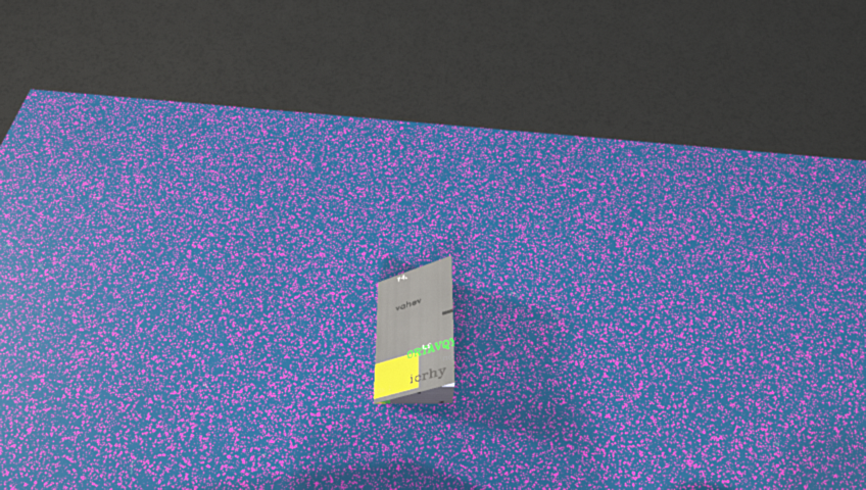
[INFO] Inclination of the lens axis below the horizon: 59 degrees
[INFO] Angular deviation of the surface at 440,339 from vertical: 53 degrees
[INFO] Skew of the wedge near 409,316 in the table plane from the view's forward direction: 2 degrees
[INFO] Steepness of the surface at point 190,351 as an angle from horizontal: 0 degrees
